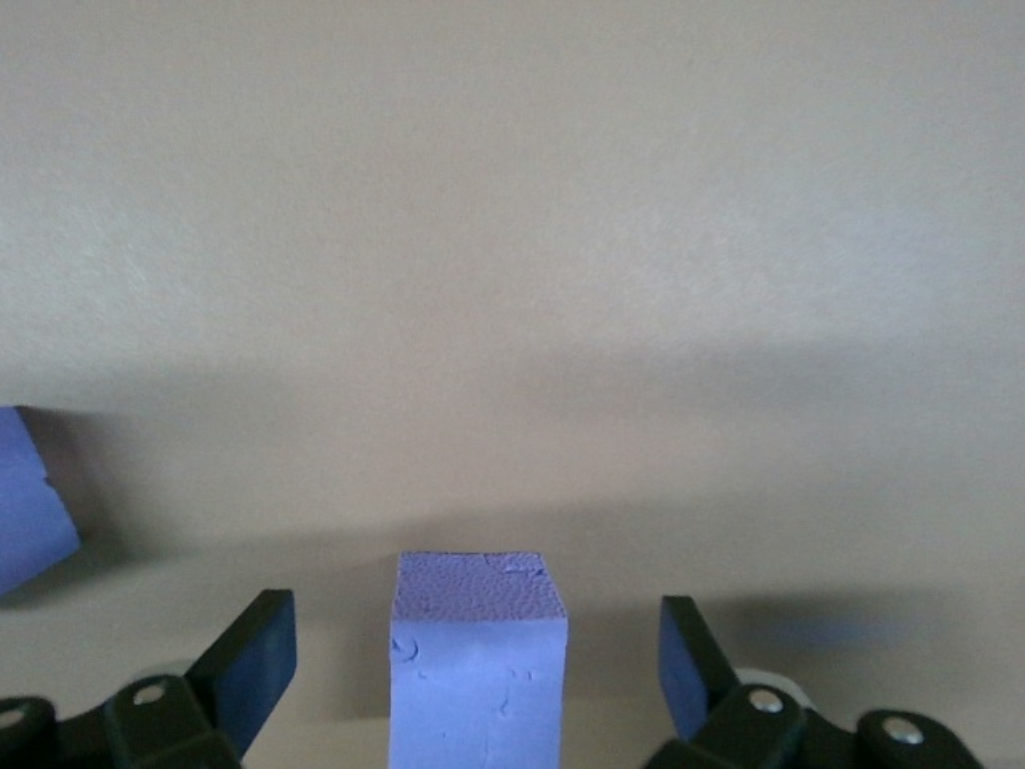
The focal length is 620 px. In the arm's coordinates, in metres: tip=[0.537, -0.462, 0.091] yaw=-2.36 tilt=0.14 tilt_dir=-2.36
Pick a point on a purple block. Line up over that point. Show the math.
Purple block: pixel (478, 657)
Where the gripper would land: (459, 519)
Gap right in the picture ≈ 0.002 m
Gap up in the picture ≈ -0.028 m
Picture right, in the arm's axes = (cos(yaw), sin(yaw)) = (cos(-2.36), sin(-2.36)) = (-0.710, -0.704)
Picture up, in the arm's axes = (-sin(yaw), cos(yaw)) = (0.704, -0.710)
Move = gap right · picture right + gap up · picture up = 0.002 · (-0.710, -0.704) + (-0.028) · (0.704, -0.710) = (-0.021, 0.018) m
Goal = tip + move = (0.537, -0.462) + (-0.021, 0.018) = (0.516, -0.444) m
Length of the move = √((-0.021)² + 0.018²) = 0.028 m
Lined up before moving (within 0.02 m)? 0.028 ≥ 0.02, so no
